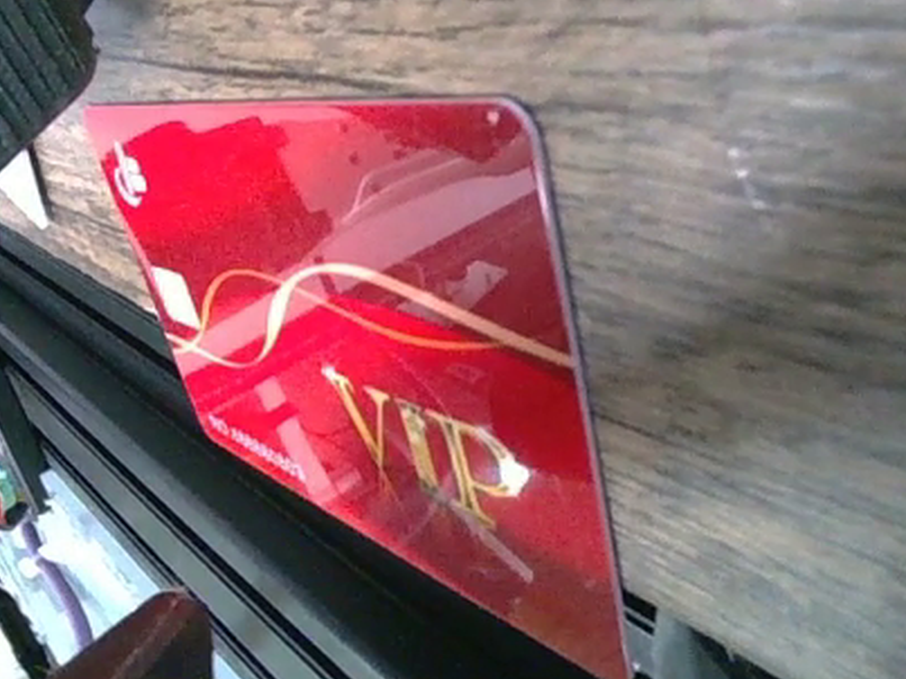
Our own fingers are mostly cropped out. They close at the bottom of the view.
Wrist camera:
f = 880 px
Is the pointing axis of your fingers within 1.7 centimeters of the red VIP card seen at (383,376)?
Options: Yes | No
No
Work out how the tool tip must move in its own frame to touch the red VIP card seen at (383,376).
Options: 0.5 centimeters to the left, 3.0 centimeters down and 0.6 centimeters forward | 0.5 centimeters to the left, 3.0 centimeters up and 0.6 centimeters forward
0.5 centimeters to the left, 3.0 centimeters up and 0.6 centimeters forward
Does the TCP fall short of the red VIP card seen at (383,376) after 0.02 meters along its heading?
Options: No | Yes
No
